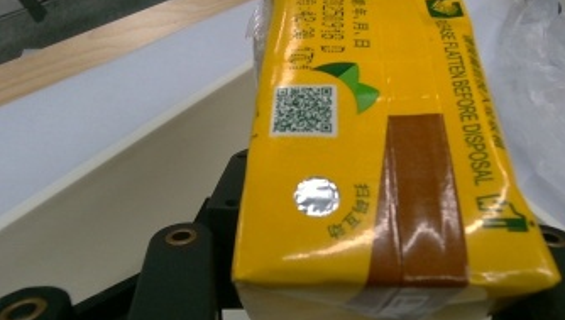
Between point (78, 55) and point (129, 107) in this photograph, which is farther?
point (78, 55)

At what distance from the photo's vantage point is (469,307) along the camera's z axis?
2.51 inches

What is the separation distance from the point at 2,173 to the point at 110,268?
0.105 metres

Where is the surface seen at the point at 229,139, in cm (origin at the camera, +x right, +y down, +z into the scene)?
(-2.5, -1.0, 17.8)

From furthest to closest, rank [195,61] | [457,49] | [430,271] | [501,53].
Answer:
1. [195,61]
2. [501,53]
3. [457,49]
4. [430,271]

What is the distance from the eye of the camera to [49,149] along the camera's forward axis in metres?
0.229

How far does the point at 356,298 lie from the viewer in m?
0.062

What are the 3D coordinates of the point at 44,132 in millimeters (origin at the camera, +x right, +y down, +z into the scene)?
(-147, -17, 235)

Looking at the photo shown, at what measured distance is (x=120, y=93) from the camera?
252 millimetres

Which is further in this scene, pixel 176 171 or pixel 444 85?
pixel 176 171

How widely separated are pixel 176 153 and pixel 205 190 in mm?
38

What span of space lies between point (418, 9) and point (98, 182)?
11.9 centimetres

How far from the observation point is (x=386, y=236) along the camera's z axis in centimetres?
5.9

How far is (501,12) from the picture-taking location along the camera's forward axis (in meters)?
0.310

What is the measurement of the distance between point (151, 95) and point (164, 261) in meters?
0.203

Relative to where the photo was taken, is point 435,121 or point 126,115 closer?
point 435,121

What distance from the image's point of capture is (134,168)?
145 millimetres

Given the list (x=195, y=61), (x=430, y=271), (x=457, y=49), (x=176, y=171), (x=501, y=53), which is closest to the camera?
(x=430, y=271)

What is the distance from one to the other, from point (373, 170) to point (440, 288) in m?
0.023

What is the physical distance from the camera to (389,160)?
6.7cm

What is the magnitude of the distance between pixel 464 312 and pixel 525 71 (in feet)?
0.660

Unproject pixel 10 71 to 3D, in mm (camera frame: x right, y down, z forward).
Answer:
(-199, -65, 282)

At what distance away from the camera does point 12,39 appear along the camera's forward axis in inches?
46.93
